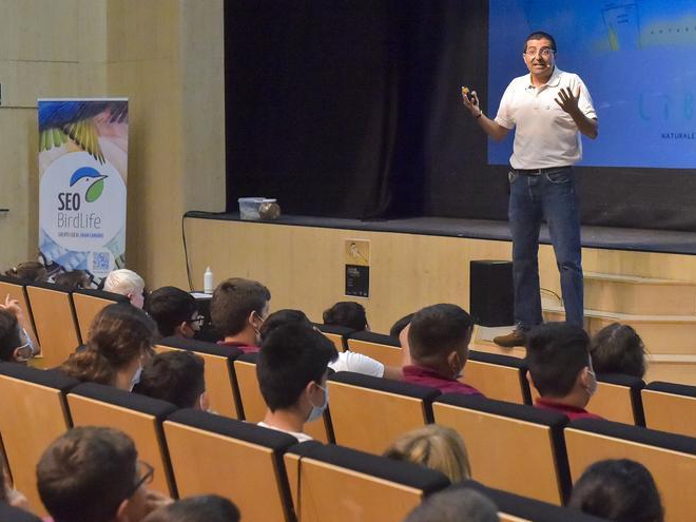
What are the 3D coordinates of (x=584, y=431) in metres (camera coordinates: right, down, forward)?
(0.52, 0.37, 2.53)

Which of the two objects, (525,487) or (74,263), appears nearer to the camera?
(525,487)

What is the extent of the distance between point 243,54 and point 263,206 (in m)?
1.46

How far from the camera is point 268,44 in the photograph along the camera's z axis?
9.53m

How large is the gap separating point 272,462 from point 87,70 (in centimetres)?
828

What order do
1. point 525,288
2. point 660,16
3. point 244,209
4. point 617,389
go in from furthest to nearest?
point 244,209 → point 660,16 → point 525,288 → point 617,389

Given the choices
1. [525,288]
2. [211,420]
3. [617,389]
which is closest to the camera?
[211,420]

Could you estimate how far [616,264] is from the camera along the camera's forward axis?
6632 millimetres

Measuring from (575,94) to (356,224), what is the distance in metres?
3.06

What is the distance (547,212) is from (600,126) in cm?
242

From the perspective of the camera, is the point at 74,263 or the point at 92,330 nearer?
the point at 92,330

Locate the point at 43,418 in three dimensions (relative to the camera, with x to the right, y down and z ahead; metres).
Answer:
(-0.79, 0.41, 2.95)

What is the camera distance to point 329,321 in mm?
4973

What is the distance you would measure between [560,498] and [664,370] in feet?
12.1

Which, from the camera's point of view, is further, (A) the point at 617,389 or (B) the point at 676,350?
(B) the point at 676,350

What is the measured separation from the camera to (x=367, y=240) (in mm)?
7965

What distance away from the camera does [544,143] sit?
5826mm

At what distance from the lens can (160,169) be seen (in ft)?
31.4

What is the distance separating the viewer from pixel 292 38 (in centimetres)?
937

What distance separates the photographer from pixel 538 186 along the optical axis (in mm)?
5856

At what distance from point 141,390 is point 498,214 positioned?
590cm

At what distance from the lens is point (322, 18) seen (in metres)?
9.12

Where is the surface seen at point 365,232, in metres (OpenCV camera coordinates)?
(0.12, -0.20, 8.00)
